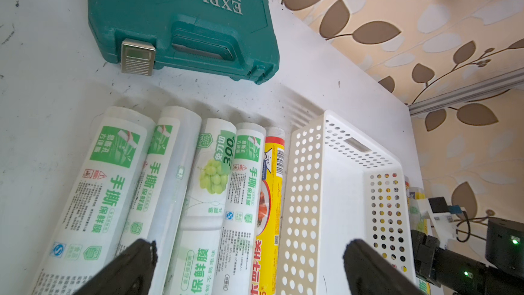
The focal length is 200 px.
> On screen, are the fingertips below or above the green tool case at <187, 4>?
below
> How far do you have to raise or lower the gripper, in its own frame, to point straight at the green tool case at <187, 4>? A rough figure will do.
up by 0.11 m
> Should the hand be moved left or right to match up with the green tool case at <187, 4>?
left
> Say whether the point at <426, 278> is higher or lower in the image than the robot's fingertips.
lower
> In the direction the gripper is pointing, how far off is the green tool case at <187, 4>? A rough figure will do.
0.23 m
